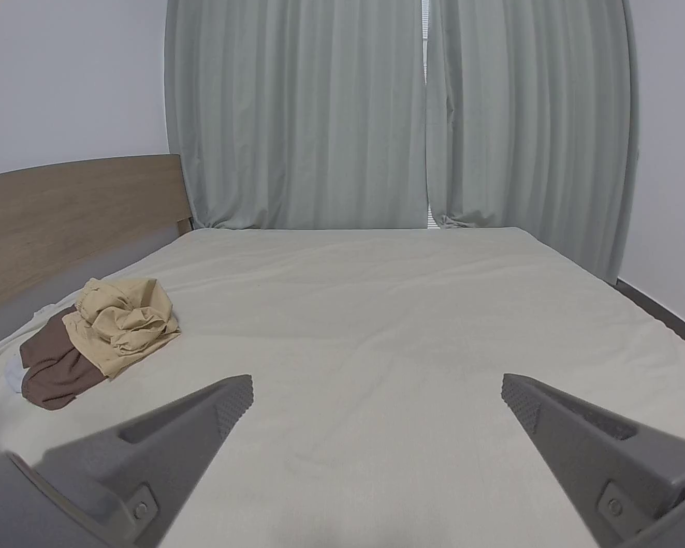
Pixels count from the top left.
Measured from the camera, is the spot at pixel 543,35 farther than the spot at pixel 260,350? Return a boolean. true
Would the spot at pixel 437,27 be farther from the viewpoint than the spot at pixel 225,370? Return a boolean. true
Work out how far the spot at pixel 398,324 is from the camera's viewpoint. Reply in plain English. The spot at pixel 398,324 sits about 61.4 cm away.
Give me the depth of the spot at pixel 577,108. Reply in plain English. Approximately 93.8 cm.
distance the spot at pixel 225,370 and the spot at pixel 577,108
Reply in plain English. Estimated: 186.6 cm.
What's the length of the vector from the spot at pixel 437,27 to the spot at pixel 543,35? Reply in plain English. It comes to 59.5 cm.
